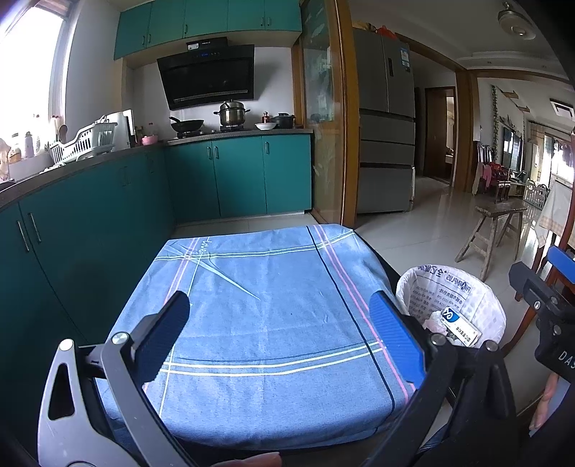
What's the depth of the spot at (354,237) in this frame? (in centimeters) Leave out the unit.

52

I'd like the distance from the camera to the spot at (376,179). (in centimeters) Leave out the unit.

186

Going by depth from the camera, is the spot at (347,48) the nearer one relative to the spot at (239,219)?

yes

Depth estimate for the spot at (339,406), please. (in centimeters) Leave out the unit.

19

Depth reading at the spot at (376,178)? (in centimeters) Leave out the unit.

186

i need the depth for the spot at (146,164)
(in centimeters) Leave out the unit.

126

